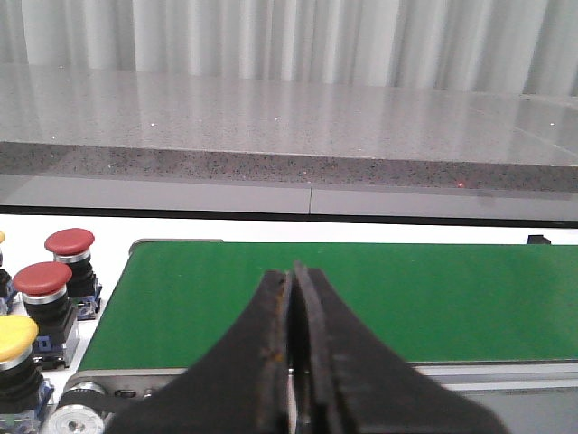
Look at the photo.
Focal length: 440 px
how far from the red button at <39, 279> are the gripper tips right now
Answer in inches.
10.8
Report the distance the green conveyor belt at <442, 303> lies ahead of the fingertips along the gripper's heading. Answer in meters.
0.189
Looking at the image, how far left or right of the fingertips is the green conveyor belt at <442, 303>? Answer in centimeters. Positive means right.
+11.8
